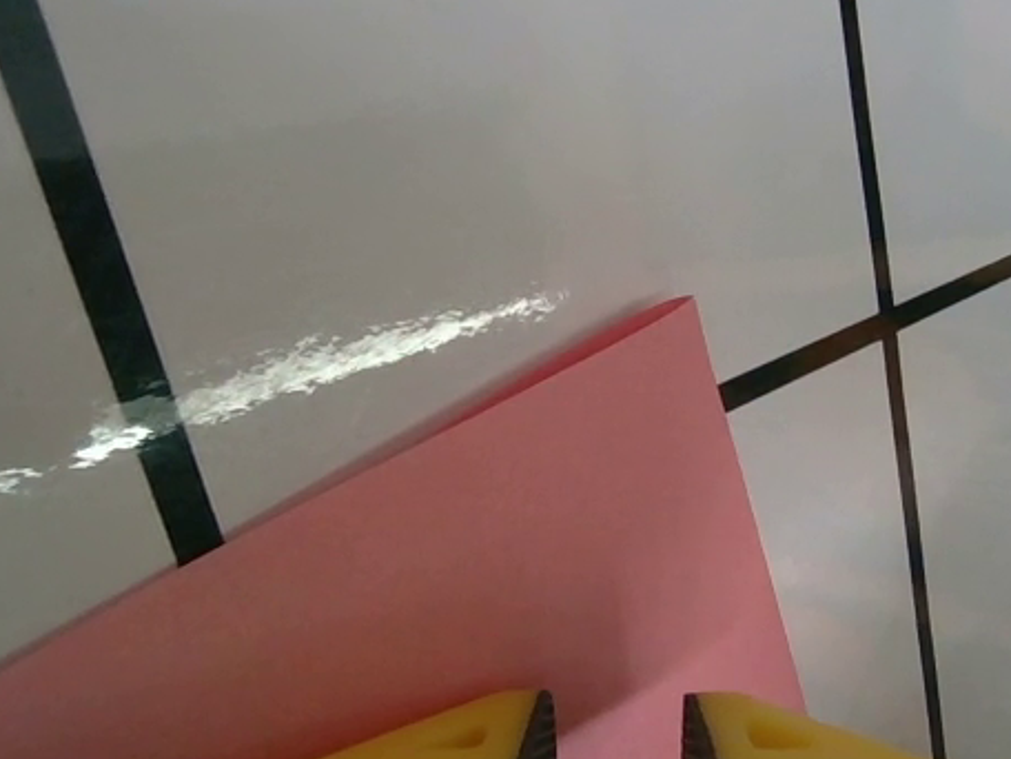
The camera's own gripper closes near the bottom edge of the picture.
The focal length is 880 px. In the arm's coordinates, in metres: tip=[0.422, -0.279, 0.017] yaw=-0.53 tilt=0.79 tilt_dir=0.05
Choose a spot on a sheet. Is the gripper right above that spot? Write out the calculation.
Sheet: pixel (477, 540)
Where the gripper would land: (587, 715)
Offset right in the image: about -0.014 m
Offset up in the image: about 0.022 m
Image right, in the arm's axes = (cos(yaw), sin(yaw)) = (cos(-0.53), sin(-0.53)) = (0.863, -0.506)
Image up, in the arm's axes = (-sin(yaw), cos(yaw)) = (0.506, 0.863)
Move = offset right * image right + offset up * image up = -0.014 * (0.863, -0.506) + 0.022 * (0.506, 0.863) = (-0.001, 0.026) m
New position = tip + move = (0.422, -0.279) + (-0.001, 0.026) = (0.421, -0.253) m
Distance to move = sqrt((-0.001)^2 + 0.026^2) = 0.026 m
Lined up (within 0.02 m)? 0.026 >= 0.02, so no
